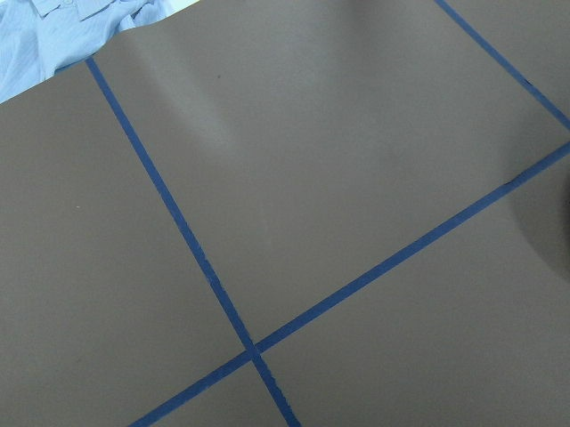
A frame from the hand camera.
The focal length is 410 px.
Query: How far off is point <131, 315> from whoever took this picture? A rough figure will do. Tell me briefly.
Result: Somewhere near 399 millimetres.
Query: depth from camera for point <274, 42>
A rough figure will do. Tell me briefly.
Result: 493 millimetres, roughly.
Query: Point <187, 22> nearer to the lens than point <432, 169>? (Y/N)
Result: N
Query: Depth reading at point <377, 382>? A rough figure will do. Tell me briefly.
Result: Close to 368 millimetres.
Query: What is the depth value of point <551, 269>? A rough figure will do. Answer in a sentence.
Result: Point <551, 269> sits about 390 millimetres away.
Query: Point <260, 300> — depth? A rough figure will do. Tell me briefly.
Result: Looks like 397 millimetres.
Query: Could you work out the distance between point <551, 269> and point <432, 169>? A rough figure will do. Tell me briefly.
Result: ~146 millimetres
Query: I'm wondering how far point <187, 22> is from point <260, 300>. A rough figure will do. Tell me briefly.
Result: 353 millimetres or so.
